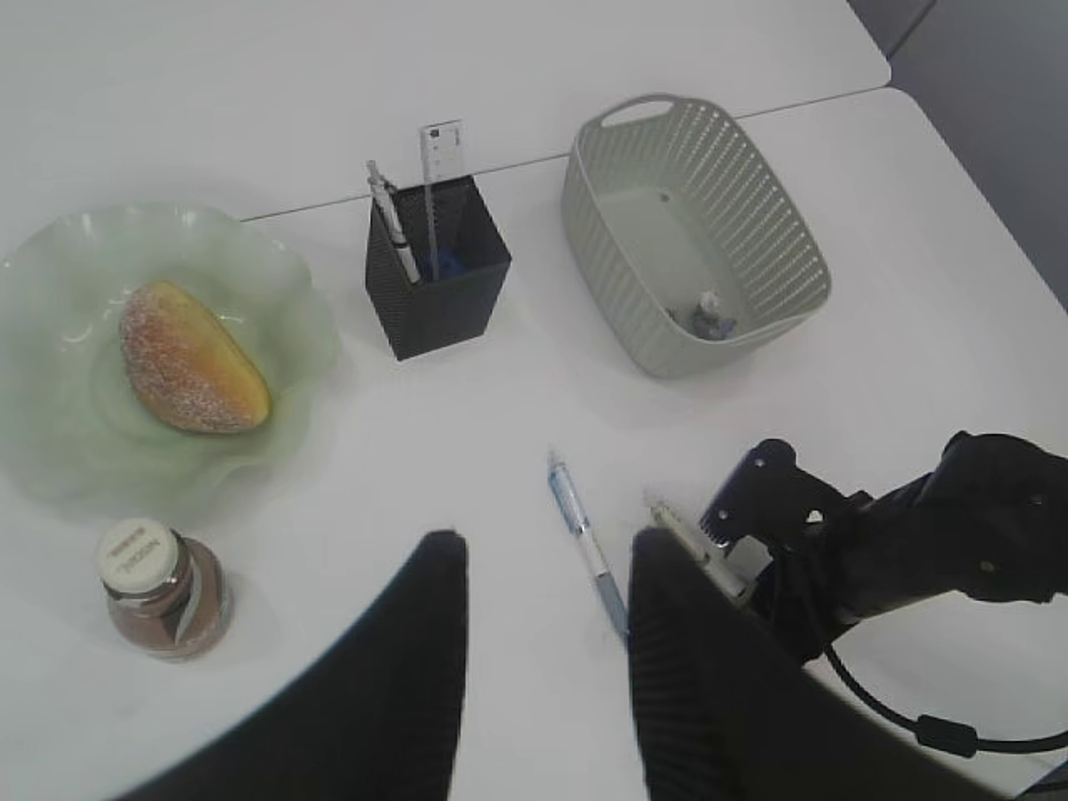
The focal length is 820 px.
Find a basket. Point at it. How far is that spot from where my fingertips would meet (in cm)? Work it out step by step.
Where the fingertips would meet: at (552, 589), depth ≈ 12.0 cm
Basket: at (680, 212), depth ≈ 74.7 cm
Ahead = object depth − fingertip depth = 74.7 − 12.0 = 62.7 cm
Right of the fingertips ≈ 12.8 cm
Down from the fingertips ≈ -17.7 cm
Straight-line distance = √(ahead² + right² + down²) = √(62.7² + 12.8² + (-17.7)²) = 66.4 cm
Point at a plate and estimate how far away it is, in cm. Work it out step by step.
Position in the image: (84, 443)
Edge pixels: (169, 204), (169, 513)
Size in pixels = 513 − 204 = 309 px
Physical size ≈ 21.2 cm
Distance = focal length × physical size / size in pixels = 820 × 21.2 / 309 = 56.3 cm
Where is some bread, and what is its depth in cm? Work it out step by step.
Position in the image: (191, 374)
Edge pixels: (130, 297), (235, 431)
Size in pixels = √((235 − 130)² + (431 − 297)²) = 170 px
Physical size ≈ 10.9 cm
Distance = focal length × physical size / size in pixels = 820 × 10.9 / 170 = 52.6 cm
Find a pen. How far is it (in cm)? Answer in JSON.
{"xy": [561, 484], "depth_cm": 59.8}
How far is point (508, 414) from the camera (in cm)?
62.2
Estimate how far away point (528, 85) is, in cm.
77.5
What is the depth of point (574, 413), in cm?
63.6
